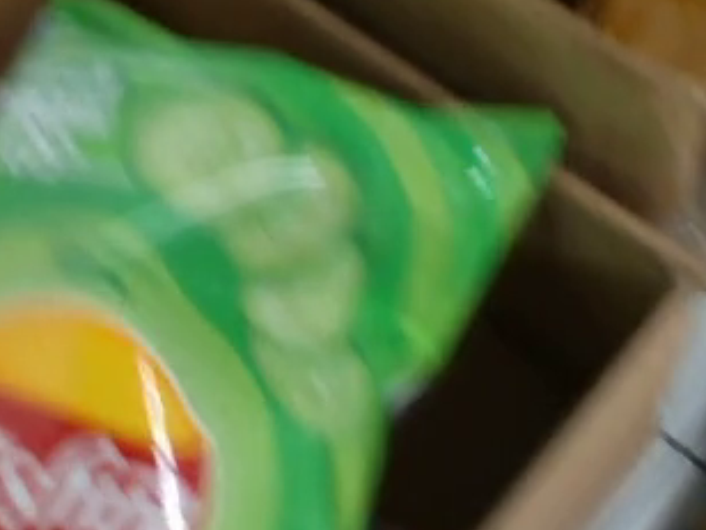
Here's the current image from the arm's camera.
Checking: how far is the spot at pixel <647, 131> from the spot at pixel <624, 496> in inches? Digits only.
6.2

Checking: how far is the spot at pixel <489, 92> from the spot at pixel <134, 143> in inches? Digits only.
3.9

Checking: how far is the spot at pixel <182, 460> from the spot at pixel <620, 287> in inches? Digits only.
4.9

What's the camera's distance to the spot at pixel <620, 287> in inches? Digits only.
12.8

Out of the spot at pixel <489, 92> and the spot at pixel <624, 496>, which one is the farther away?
spot at pixel <624, 496>

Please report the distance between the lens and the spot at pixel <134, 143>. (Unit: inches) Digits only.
10.7

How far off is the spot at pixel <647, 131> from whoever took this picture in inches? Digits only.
11.7

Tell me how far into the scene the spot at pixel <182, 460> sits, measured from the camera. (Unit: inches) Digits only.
9.9

